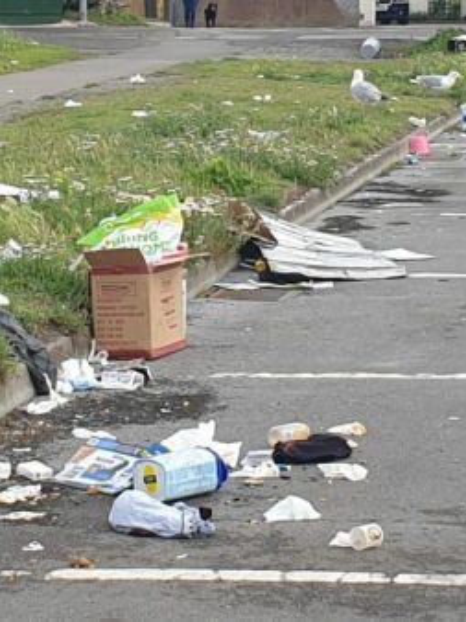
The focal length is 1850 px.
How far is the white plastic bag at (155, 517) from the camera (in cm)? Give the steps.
Opposite edges: (109, 508), (215, 529)
True span ≈ 39.4 cm
Span in pixels = √((215 − 109)² + (529 − 508)²) = 108 px
Distance = focal length × true span ÷ span in pixels = 1850 × 39.4 ÷ 108 = 674.9 cm
